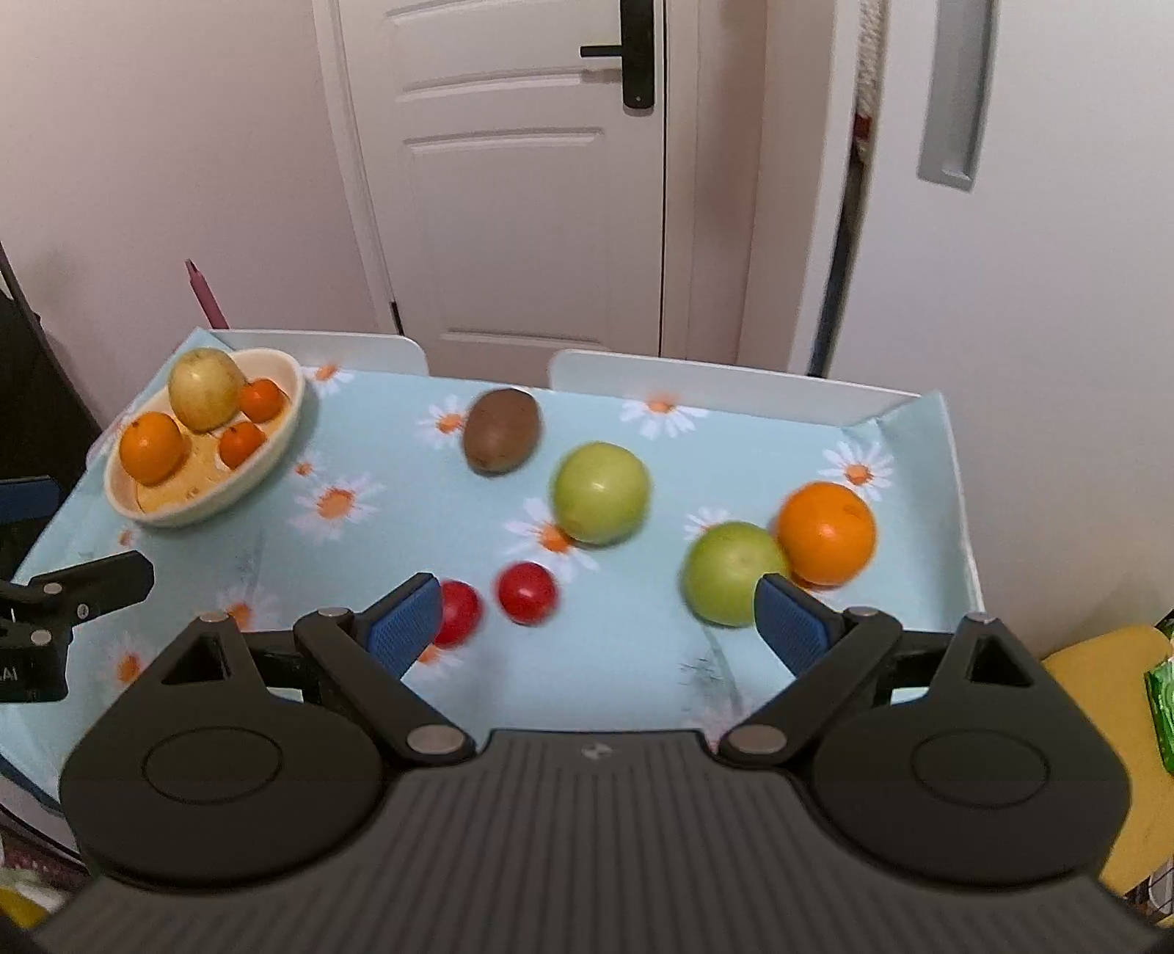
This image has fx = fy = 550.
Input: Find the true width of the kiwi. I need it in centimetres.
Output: Roughly 5.1 centimeters
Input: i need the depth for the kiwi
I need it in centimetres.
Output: Roughly 34.1 centimeters
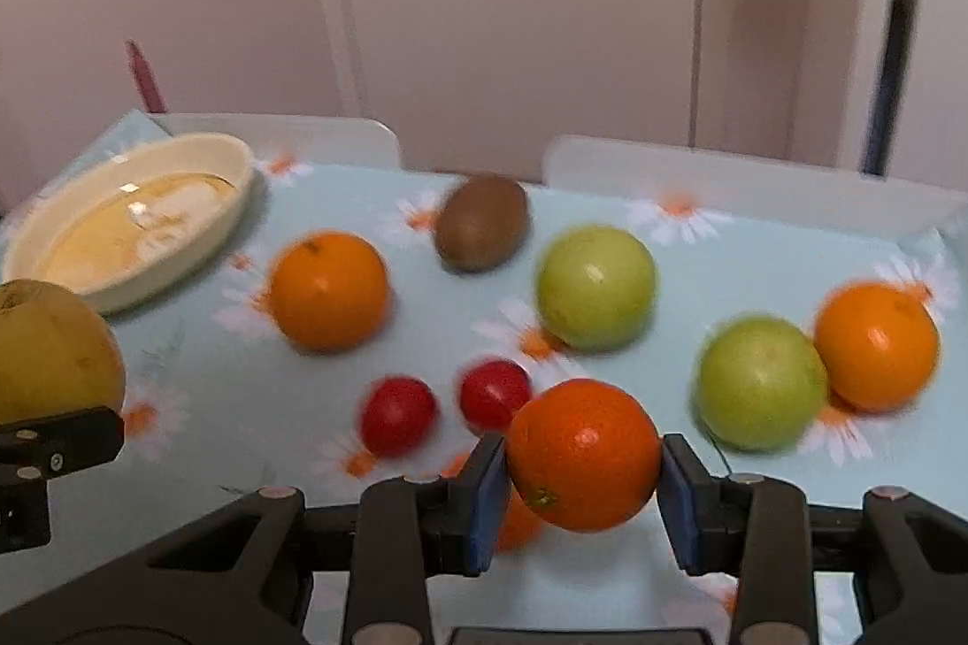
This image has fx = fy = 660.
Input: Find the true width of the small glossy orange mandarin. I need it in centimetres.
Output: Roughly 3.1 centimeters
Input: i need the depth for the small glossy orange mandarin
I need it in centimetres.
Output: Roughly 12.5 centimeters
